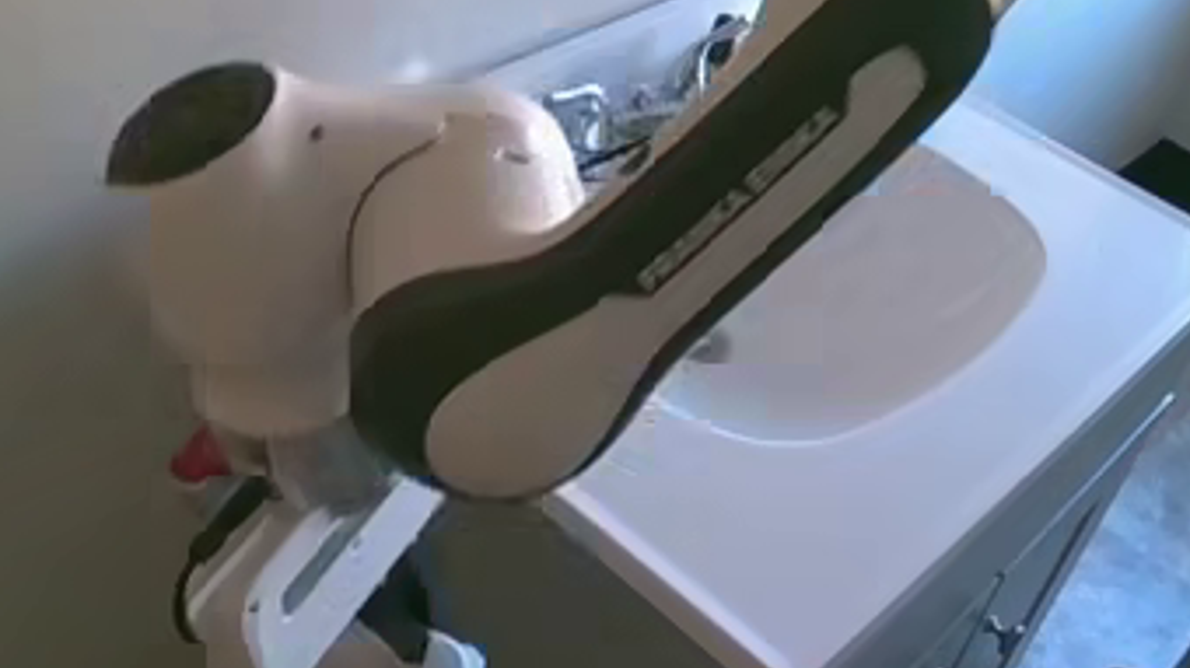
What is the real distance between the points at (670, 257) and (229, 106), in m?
0.181
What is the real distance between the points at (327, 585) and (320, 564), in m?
0.012
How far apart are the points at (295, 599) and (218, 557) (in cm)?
4.6
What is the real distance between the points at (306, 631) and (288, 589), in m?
0.026
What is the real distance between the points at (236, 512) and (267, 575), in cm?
3.1
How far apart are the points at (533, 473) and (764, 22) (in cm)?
17.2
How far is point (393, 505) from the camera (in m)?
0.665
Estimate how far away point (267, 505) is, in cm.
60.8
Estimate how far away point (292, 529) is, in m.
0.605
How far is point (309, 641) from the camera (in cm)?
63.6
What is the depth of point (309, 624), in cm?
63.2
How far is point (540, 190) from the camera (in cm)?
52.4
